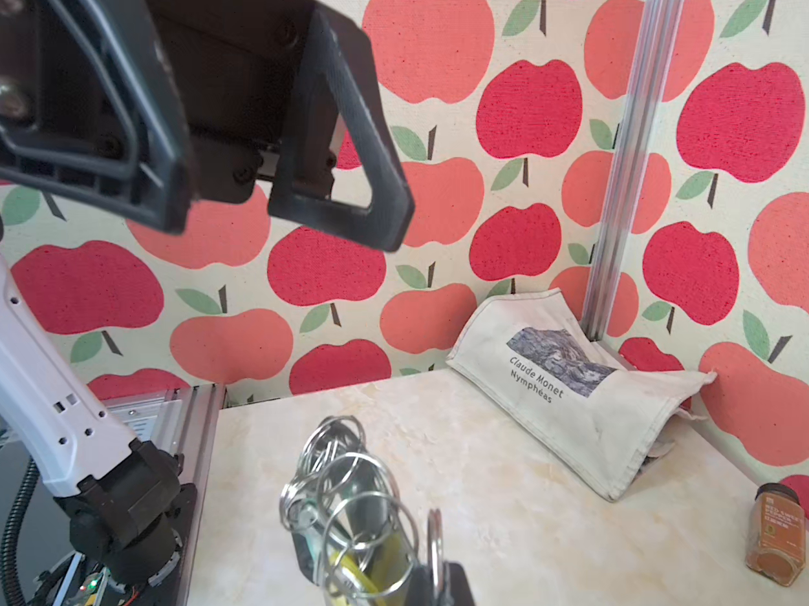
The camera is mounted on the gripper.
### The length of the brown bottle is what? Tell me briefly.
Somewhere around 10.6 cm.

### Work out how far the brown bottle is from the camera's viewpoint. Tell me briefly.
Roughly 48.6 cm.

